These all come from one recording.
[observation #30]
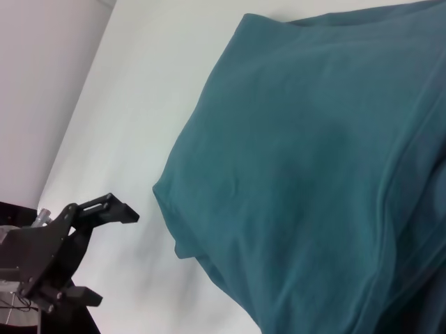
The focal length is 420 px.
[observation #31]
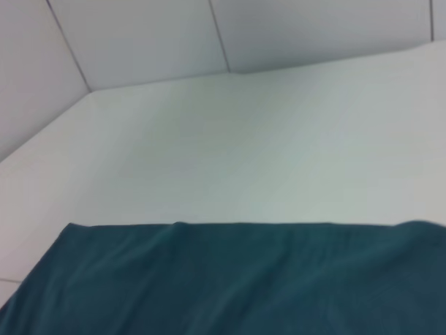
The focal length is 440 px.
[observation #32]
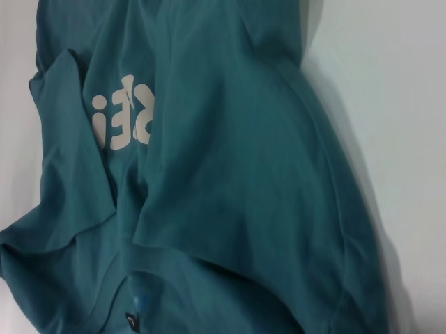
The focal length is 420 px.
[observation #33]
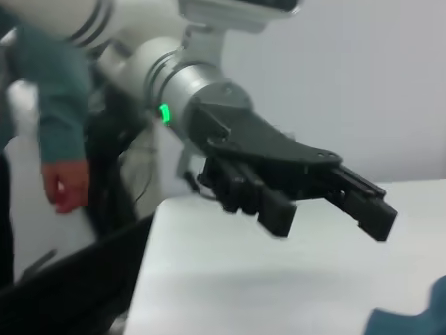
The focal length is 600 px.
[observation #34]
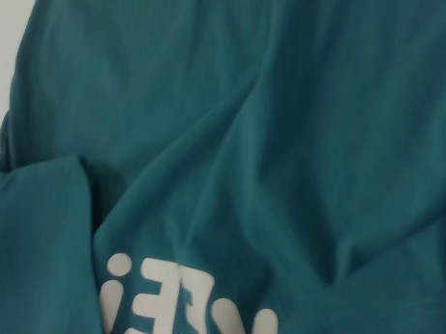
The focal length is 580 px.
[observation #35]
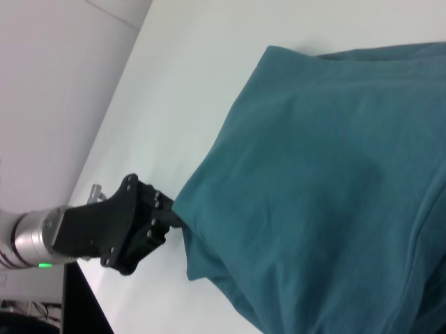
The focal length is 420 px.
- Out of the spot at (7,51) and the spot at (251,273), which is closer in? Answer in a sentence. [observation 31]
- I'd say the spot at (251,273).
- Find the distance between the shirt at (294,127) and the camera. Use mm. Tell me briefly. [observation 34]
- Depth: 297mm.
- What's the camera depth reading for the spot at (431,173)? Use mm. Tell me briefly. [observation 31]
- 492mm or so.
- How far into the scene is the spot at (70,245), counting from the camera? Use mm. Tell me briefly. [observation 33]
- Looks like 1747mm.
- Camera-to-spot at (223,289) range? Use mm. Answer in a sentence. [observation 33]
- I'd estimate 525mm.
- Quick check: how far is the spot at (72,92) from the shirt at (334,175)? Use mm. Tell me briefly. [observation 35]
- Estimated: 656mm.
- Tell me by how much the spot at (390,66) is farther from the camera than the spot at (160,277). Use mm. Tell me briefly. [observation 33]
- About 242mm further away.
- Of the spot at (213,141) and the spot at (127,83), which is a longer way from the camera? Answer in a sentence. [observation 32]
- The more distant is the spot at (127,83).
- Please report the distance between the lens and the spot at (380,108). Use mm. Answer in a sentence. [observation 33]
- It's roughly 813mm from the lens.
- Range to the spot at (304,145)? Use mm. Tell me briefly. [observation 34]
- Maybe 293mm.
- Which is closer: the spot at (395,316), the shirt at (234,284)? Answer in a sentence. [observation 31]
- The spot at (395,316) is closer to the camera.
